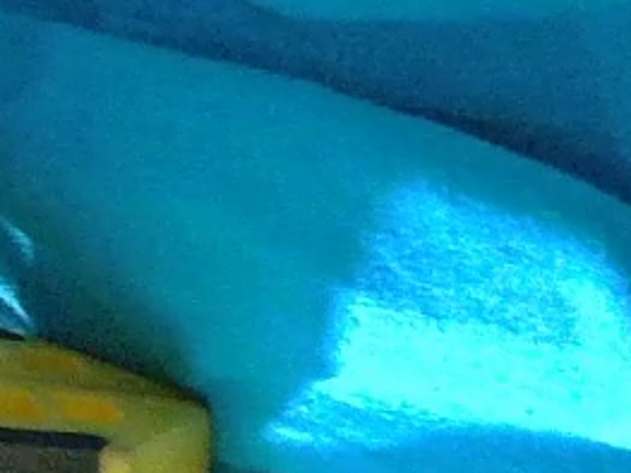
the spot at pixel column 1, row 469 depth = 13cm
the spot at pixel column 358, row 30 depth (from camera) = 13cm
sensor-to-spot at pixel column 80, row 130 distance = 15cm
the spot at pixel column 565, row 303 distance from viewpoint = 11cm
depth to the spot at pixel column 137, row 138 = 14cm
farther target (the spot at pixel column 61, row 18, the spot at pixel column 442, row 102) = The spot at pixel column 61, row 18
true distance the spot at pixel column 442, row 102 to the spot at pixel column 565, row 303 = 3cm
